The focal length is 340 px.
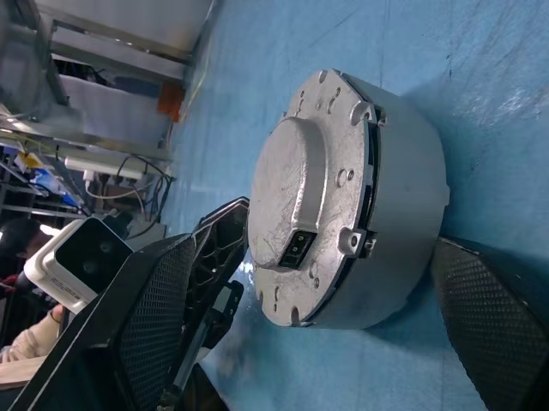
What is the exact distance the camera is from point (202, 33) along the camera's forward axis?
0.770m

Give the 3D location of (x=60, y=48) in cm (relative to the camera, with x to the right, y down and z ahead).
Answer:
(-54.1, -40.8, 86.6)

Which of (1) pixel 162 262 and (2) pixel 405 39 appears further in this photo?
(2) pixel 405 39

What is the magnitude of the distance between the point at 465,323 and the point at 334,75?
7.7cm

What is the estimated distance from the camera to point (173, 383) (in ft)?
0.572

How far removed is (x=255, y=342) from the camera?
218 mm

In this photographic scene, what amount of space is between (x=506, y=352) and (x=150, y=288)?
7.2 centimetres

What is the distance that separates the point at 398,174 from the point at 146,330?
6.8 cm

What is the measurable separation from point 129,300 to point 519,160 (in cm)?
10.2

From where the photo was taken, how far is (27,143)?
0.828 metres

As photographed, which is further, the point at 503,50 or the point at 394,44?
the point at 394,44

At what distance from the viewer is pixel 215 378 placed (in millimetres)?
274

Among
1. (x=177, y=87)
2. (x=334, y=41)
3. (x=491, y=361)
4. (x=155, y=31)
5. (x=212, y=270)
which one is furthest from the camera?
(x=177, y=87)

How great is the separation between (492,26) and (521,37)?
0.012m

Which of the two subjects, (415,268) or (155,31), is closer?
(415,268)

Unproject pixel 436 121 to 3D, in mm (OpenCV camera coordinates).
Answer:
(58, -30, 117)

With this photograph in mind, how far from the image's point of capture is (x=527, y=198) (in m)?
0.087

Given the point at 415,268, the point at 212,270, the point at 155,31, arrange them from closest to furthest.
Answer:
1. the point at 415,268
2. the point at 212,270
3. the point at 155,31

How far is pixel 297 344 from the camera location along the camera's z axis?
171 mm

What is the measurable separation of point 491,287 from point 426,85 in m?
0.083

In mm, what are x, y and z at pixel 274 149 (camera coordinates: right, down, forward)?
(2, -20, 120)

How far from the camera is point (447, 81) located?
0.116 metres

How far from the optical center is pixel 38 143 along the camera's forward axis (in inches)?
32.80
